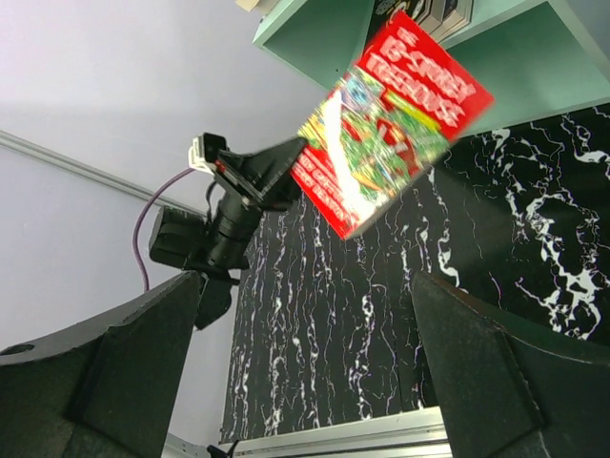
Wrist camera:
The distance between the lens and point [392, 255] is 65.3 cm.
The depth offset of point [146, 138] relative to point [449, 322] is 89.0 cm.
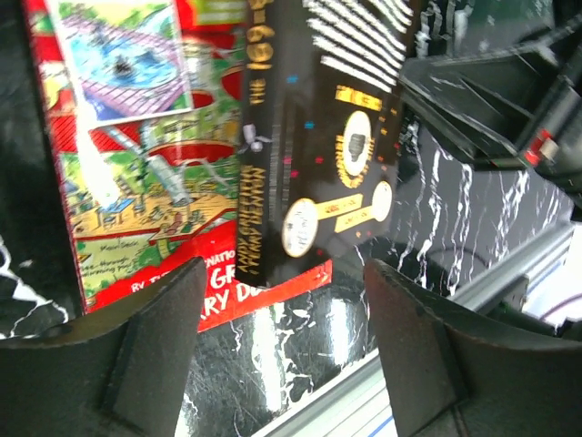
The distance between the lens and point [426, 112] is 21.9 cm.
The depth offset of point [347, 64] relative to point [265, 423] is -10.2 cm.
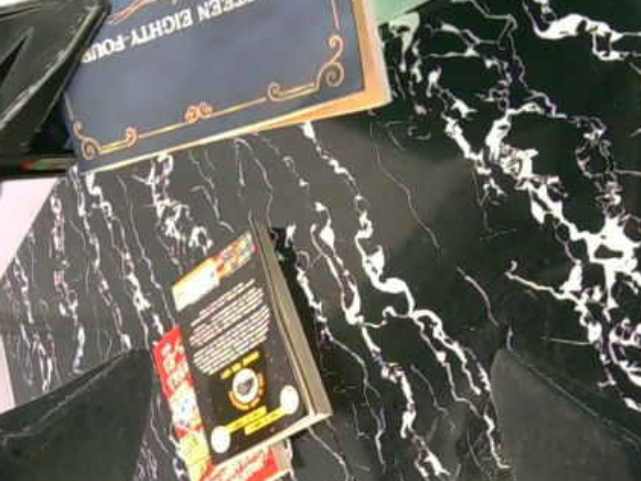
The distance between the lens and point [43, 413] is 10.0 cm.
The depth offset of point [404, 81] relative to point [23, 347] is -45.1 cm.
